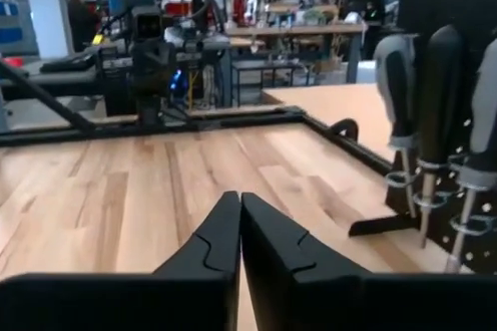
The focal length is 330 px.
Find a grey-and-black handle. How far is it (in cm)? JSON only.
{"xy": [394, 49], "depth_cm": 27.2}
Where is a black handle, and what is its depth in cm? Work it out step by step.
Pixel: (439, 101)
Edge pixels: (436, 164), (443, 27)
Apparent span = √((443 - 436)² + (164 - 27)²) = 137 px
Physical span ≈ 10.8 cm
Distance from the camera = focal length · physical span / apparent span = 330 · 10.8 / 137 = 26.0 cm
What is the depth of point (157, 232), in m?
0.396
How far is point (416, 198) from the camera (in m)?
0.316
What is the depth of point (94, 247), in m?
0.373
